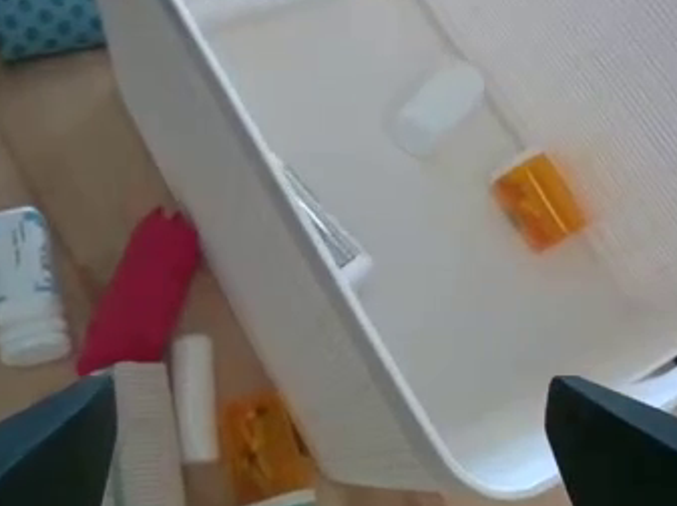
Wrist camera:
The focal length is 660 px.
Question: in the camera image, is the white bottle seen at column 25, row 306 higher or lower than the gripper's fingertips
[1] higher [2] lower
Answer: [1] higher

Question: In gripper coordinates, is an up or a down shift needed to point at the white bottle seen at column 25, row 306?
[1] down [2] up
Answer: [1] down

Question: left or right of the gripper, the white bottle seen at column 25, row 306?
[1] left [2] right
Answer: [1] left

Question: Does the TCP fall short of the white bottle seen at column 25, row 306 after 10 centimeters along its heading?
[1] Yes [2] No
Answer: [1] Yes

